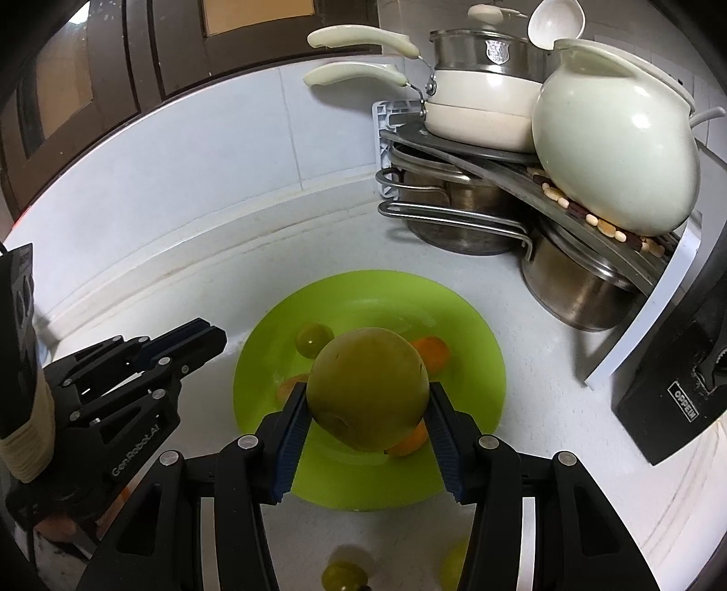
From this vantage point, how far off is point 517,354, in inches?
9.1 in from the camera.

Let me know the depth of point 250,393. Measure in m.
Somewhere near 0.210 m.

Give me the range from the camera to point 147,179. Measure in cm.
That's 27.2 cm.

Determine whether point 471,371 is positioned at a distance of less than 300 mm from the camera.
Yep.

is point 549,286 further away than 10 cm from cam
Yep.

